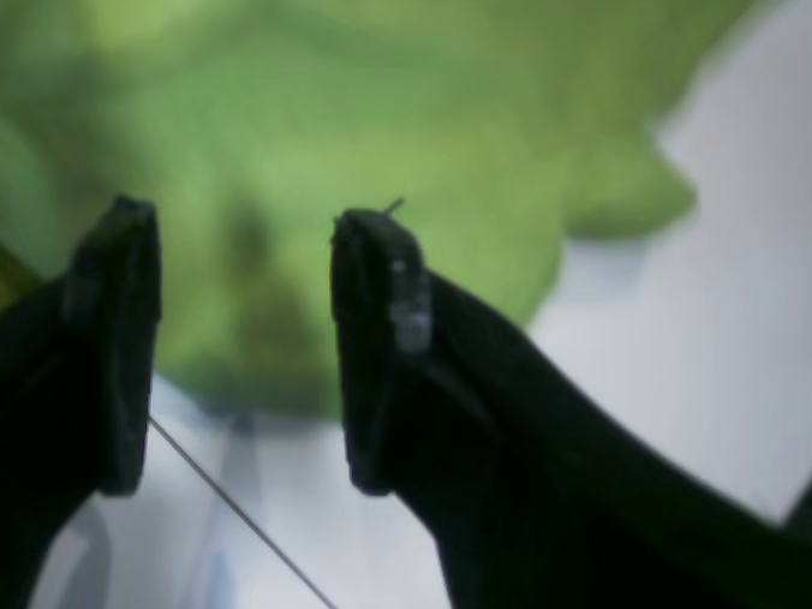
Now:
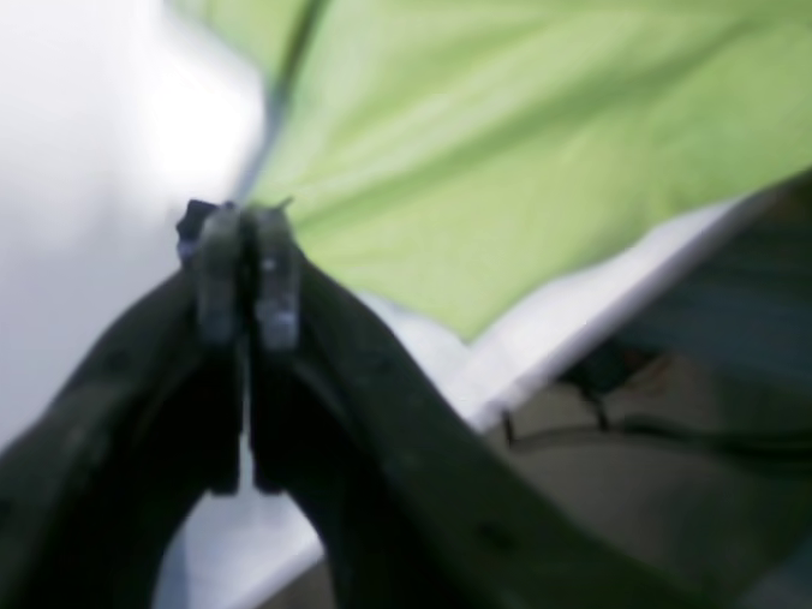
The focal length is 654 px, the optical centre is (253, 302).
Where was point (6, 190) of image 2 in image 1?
out of view
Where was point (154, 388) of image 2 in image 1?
on the gripper
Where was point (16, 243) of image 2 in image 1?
out of view
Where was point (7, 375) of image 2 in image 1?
out of view
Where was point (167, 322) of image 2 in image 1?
on the gripper
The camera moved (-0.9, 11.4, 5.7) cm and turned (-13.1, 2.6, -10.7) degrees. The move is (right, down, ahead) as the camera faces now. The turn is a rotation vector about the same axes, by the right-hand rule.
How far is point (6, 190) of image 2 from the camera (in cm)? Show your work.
Same point in image 1: out of view, so can't triangulate
Estimated depth: about 14.9 cm
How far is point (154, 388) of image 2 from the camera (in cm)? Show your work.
Same point in image 1: it moves with the camera, so can't triangulate
Estimated depth: about 7.9 cm
